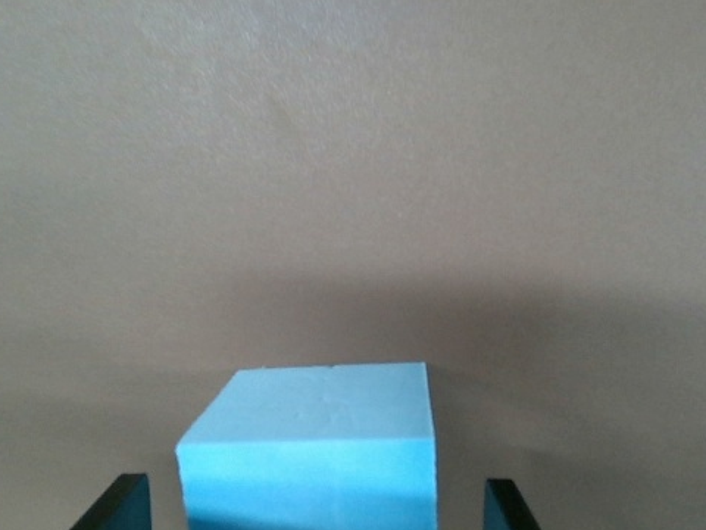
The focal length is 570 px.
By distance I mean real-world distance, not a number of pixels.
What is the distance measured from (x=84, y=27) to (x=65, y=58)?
11 millimetres

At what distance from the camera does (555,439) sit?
0.603 ft

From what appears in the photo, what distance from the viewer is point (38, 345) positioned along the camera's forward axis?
0.19 m

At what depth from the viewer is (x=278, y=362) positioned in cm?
18.7

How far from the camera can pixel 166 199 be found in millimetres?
183

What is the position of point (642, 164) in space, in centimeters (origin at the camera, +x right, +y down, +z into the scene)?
(8.8, -3.1, 17.2)

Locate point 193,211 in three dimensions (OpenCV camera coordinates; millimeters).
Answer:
(-51, -17, 182)

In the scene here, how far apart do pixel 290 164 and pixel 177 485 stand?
0.12 m

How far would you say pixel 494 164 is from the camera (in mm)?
175

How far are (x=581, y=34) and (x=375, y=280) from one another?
96 millimetres

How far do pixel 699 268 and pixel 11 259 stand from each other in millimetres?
221

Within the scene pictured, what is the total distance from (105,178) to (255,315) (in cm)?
6.5

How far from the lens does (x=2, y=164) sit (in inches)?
7.27

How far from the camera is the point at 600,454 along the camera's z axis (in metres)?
0.18

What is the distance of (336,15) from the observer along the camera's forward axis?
17.2cm

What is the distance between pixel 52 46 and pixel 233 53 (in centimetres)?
5.7

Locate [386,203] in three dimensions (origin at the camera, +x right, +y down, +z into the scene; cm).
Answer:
(1.0, -1.9, 17.8)

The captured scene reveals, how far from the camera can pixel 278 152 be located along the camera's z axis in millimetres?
178
